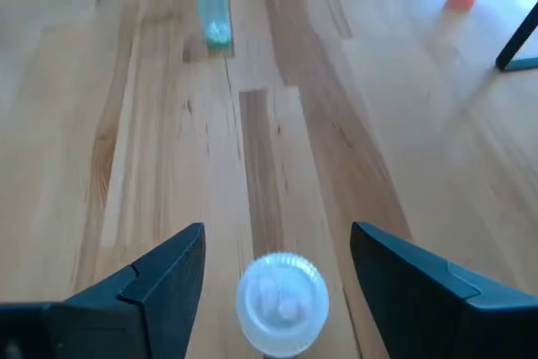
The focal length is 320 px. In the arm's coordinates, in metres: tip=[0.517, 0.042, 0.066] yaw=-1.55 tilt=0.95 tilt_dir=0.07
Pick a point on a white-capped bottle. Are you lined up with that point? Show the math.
White-capped bottle: at (283, 303)
Where the gripper would land if lowered vertically: (281, 290)
Offset right in the picture ≈ 0.000 m
Offset up in the picture ≈ -0.020 m
Picture right, in the arm's axes = (cos(yaw), sin(yaw)) = (cos(-1.55), sin(-1.55)) = (0.021, -1.000)
Picture up, in the arm's axes = (-sin(yaw), cos(yaw)) = (1.000, 0.021)
Move = offset right × picture right + offset up × picture up = 0.000 × (0.021, -1.000) + (-0.020) × (1.000, 0.021) = (-0.020, 0.000) m
New position = tip + move = (0.517, 0.042) + (-0.020, 0.000) = (0.497, 0.042) m
Length of the move = √((-0.020)² + 0.000²) = 0.02000 m
Lined up (within 0.02 m)? 0.02000 ≥ 0.02, so no
